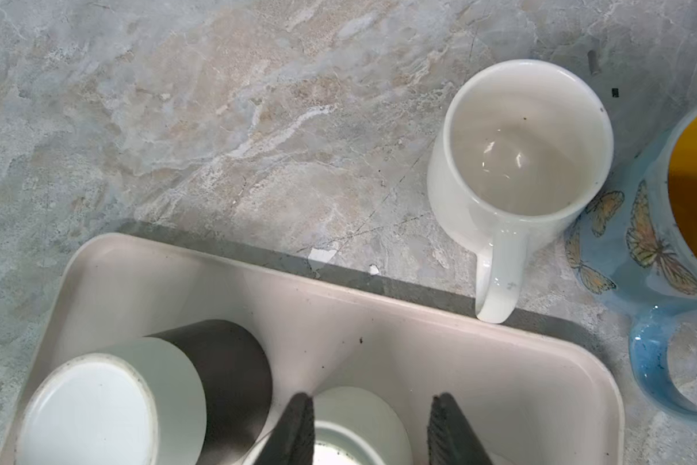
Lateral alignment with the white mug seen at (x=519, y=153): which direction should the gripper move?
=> Right
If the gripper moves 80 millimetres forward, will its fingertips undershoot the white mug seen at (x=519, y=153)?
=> Yep
